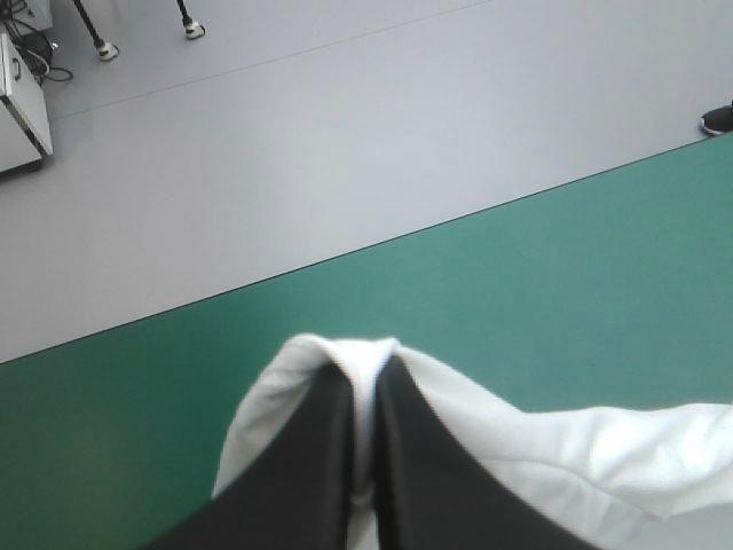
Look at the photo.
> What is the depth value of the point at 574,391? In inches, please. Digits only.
18.6
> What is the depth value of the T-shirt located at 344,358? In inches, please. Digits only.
4.4
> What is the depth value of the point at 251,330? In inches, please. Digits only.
21.3
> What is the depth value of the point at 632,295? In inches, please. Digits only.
20.7
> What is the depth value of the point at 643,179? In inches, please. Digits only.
24.1
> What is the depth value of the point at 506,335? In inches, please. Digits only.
20.2
